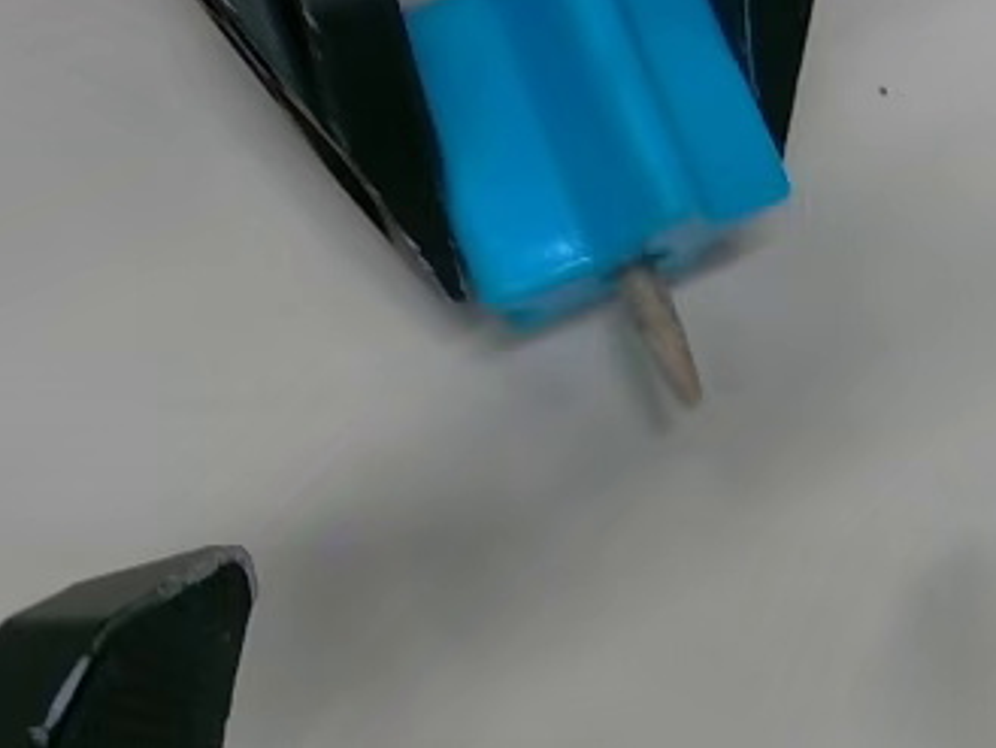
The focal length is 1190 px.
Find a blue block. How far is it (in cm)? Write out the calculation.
Position in the image: (600, 131)
Edges: (442, 156), (729, 51)
Apparent size = √((729 − 442)² + (156 − 51)²) = 306 px
Physical size ≈ 3.0 cm
Depth = focal length × physical size ÷ apparent size = 1190 × 3.0 ÷ 306 = 11.7 cm
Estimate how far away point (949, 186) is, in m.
0.139
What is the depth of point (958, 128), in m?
0.140
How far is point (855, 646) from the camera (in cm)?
12.8
